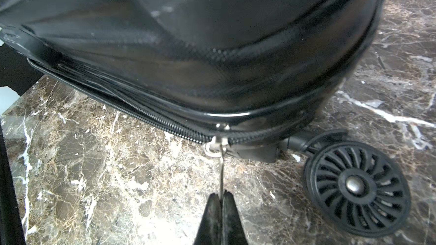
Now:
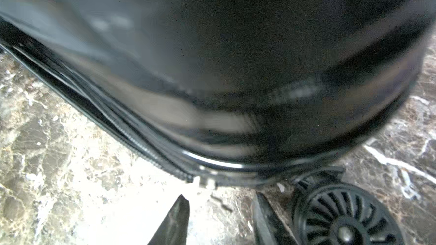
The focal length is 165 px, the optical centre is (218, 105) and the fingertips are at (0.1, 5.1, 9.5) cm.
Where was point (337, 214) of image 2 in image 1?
[343, 168]
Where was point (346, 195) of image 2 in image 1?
[349, 150]
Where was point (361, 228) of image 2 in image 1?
[367, 177]
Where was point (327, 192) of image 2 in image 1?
[333, 150]
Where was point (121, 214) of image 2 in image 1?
[156, 201]
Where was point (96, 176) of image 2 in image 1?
[130, 173]
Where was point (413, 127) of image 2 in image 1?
[418, 84]
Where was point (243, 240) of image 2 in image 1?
[267, 208]
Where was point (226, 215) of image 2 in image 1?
[249, 189]
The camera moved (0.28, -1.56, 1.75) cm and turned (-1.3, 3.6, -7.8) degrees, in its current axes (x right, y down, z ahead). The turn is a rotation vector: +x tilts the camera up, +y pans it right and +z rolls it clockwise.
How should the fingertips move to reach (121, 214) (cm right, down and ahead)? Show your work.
Same point in image 1: (156, 201)
Lens distortion: small
With the camera's turn undone = (156, 201) rotated by (1.3, -3.6, 7.8) degrees = (132, 189)
Parallax in y = 189 − 214 = -25 px
Pixels from centre = 189 − 105 = 84 px
Depth = (focal length × move down − pixels from centre × move ahead) ÷ parallax = (165 × (-1.56) − 84 × 1.75) ÷ (-25) = (-257.4 − 147) ÷ (-25) = -404.4 ÷ (-25) = 16.2 cm
Right of the camera ≈ -9.5 cm
Down from the camera ≈ 10.0 cm
Offset = (right, down, depth) − fingertips = (-9.5, 10.0, 16.2) − (0.1, 5.1, 9.5) = (-9.6, 4.9, 6.7) cm
Would the fingertips close on that exact spot? no
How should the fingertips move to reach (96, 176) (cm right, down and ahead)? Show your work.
Same point in image 1: (130, 173)
Lens distortion: small
With the camera's turn undone = (130, 173) rotated by (1.3, -3.6, 7.8) degrees = (108, 158)
Parallax in y = 158 − 176 = -18 px
Pixels from centre = 158 − 105 = 53 px
Depth = (focal length × move down − pixels from centre × move ahead) ÷ parallax = (165 × (-1.56) − 53 × 1.75) ÷ (-18) = (-257.4 − 92.75) ÷ (-18) = -350.15 ÷ (-18) = 19.5 cm
Right of the camera ≈ -14.4 cm
Down from the camera ≈ 7.7 cm
Offset = (right, down, depth) − fingertips = (-14.4, 7.7, 19.5) − (0.1, 5.1, 9.5) = (-14.5, 2.6, 10.0) cm
Would the fingertips close on that exact spot? no
